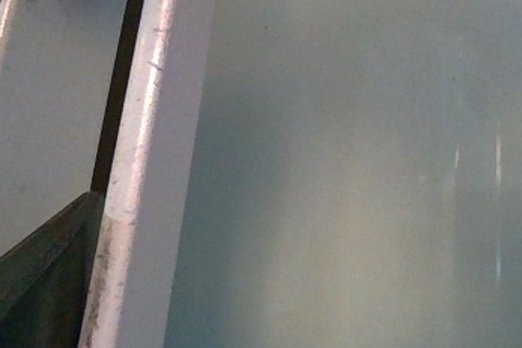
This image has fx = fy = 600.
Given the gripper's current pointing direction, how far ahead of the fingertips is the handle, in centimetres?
approx. 0.6 centimetres
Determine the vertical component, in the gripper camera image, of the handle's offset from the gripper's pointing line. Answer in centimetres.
2.2 centimetres up
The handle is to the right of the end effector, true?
no
